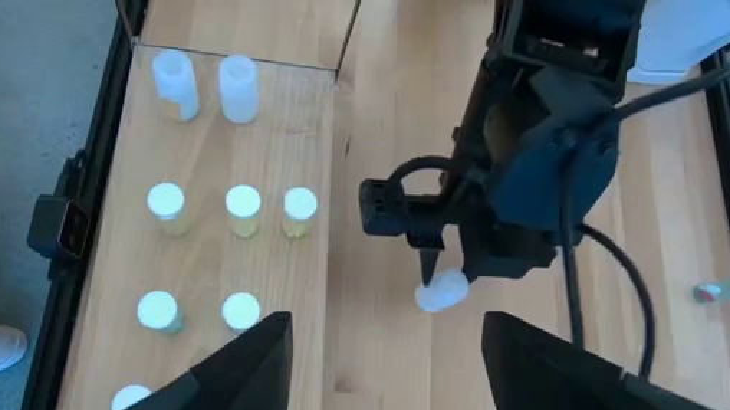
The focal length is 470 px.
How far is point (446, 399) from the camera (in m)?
0.45
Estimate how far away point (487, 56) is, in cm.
29.5
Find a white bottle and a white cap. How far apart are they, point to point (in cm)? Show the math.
White bottle: at (239, 72), depth ~ 38.9 cm
White cap: at (242, 304), depth ~ 33.7 cm
Gap across the image ~ 18.9 cm
Depth gap = 38.9 - 33.7 = 5.2 cm
Straight-line distance = sqrt(gap across the image**2 + depth gap**2) = sqrt(18.9**2 + 5.2**2) = 19.6 cm
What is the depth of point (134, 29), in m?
0.50
